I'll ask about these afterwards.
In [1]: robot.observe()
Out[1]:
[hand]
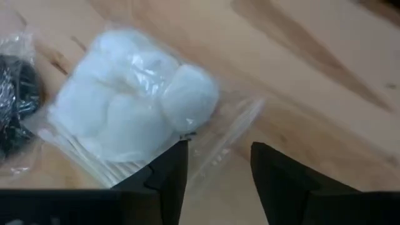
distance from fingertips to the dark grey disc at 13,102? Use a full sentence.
The distance separating the dark grey disc at 13,102 from the fingertips is 0.14 m.
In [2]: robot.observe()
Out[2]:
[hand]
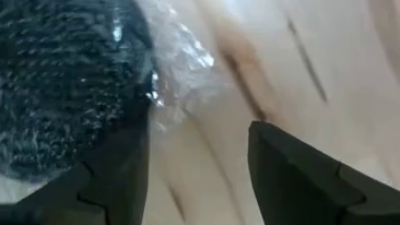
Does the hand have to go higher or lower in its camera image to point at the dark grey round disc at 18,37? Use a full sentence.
For the fingers to point right at the dark grey round disc at 18,37, the wrist-cam view says move up.
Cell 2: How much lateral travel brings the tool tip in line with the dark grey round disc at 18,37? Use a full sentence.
The TCP must translate sideways to align with the dark grey round disc at 18,37, by 0.06 m left.
